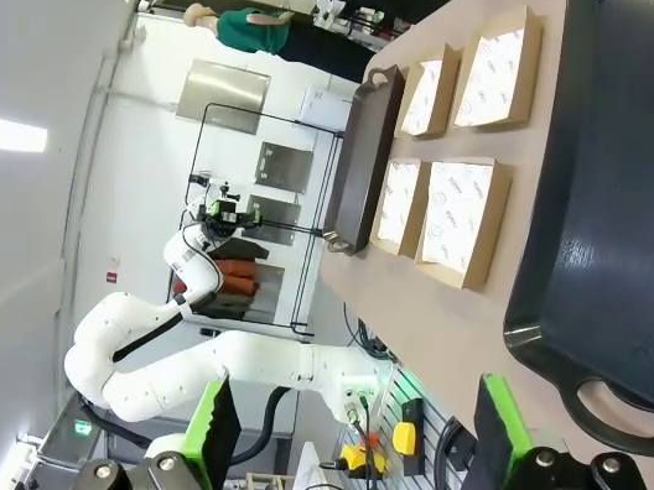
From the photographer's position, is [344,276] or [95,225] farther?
[95,225]

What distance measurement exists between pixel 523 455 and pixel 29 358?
4039 millimetres

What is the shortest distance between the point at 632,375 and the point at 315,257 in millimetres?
4328

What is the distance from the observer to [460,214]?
19.83 inches

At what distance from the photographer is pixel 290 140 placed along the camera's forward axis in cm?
438.6

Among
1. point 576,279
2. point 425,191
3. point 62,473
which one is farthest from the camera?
point 62,473

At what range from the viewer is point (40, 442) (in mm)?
3009

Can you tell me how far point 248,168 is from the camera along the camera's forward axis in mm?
4329

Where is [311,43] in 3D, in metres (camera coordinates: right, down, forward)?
(-0.109, -1.286, 2.685)

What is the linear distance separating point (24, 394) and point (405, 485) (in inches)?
140.51

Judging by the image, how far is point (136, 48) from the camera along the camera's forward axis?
12.901 feet

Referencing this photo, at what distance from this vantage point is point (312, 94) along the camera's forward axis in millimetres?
4325

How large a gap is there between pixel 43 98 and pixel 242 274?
7.996ft

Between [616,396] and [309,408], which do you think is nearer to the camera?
[616,396]

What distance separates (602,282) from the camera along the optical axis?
30.0 cm

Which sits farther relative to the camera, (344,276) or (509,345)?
(344,276)

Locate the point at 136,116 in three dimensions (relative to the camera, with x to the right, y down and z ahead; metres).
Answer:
(-1.857, -1.253, 4.009)

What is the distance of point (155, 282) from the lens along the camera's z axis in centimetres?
424.2

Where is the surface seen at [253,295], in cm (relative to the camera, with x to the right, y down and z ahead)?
(-73.1, 49.2, 438.8)

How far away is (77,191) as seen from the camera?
374.4 centimetres

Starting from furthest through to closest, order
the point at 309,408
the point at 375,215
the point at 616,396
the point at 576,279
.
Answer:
the point at 309,408
the point at 375,215
the point at 576,279
the point at 616,396

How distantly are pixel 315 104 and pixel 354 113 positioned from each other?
344.6 centimetres

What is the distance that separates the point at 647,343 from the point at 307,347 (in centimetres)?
81.6
